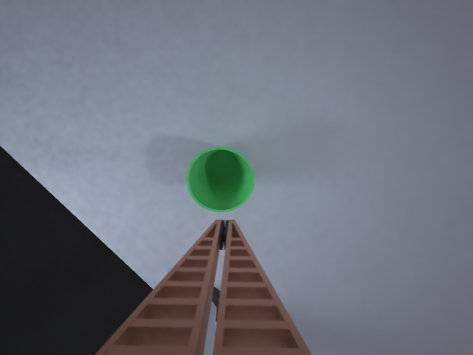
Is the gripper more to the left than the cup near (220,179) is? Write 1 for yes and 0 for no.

0

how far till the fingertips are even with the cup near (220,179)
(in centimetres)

19.1 cm.

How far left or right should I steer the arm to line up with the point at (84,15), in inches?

Left: 7.9 in.

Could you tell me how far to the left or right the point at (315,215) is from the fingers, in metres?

Right: 0.148 m.

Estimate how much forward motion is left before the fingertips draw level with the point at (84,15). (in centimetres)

19.0 cm.

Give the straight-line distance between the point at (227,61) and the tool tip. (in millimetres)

250 mm.

